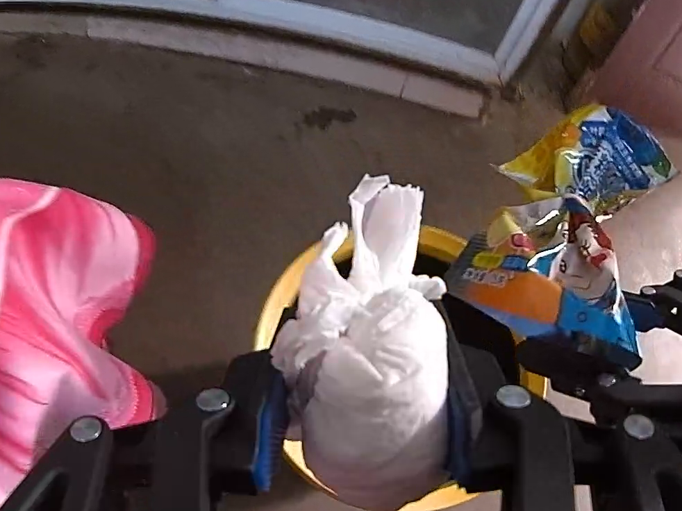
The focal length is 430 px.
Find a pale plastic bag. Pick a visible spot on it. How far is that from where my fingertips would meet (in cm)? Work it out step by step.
Where the fingertips would meet: pixel (358, 324), depth ~ 13.1 cm
Pale plastic bag: pixel (362, 359), depth ~ 8.4 cm
Ahead = object depth - fingertip depth = 8.4 - 13.1 = -4.7 cm
Right of the fingertips ~ 0.1 cm
Down from the fingertips ~ -0.5 cm
Distance = sqrt(ahead**2 + right**2 + down**2) = sqrt((-4.7)**2 + 0.1**2 + (-0.5)**2) = 4.7 cm
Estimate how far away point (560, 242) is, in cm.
18.5
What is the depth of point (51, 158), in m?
0.667
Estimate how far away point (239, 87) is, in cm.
85.6
